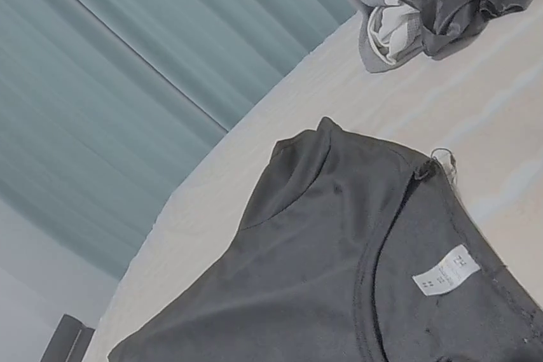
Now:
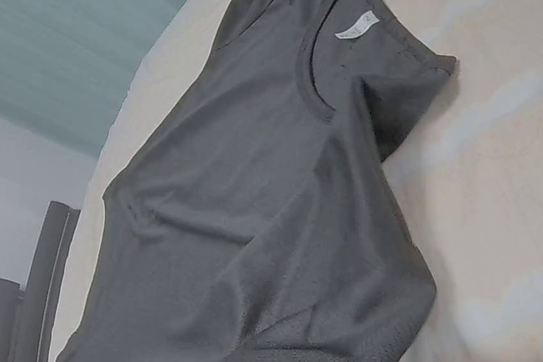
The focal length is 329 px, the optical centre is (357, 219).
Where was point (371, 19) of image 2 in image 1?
[467, 263]
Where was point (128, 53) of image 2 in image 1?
[160, 184]
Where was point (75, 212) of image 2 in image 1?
[88, 332]
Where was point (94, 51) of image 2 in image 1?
[127, 176]
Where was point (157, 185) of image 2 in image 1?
out of view
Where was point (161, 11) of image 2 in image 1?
[195, 147]
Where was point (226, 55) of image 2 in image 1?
[255, 242]
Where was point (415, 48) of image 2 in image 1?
out of view
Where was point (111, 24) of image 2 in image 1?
[146, 153]
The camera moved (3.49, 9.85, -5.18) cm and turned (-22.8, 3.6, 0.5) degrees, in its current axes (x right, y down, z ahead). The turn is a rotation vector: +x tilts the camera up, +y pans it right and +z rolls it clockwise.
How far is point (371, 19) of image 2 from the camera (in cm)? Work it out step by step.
Same point in image 1: (467, 263)
Lens distortion: too large to triangulate
Depth by eye ≈ 21.2 cm
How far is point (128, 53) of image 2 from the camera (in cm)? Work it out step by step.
Same point in image 1: (160, 184)
Lens distortion: too large to triangulate
Depth by eye ≈ 155.6 cm
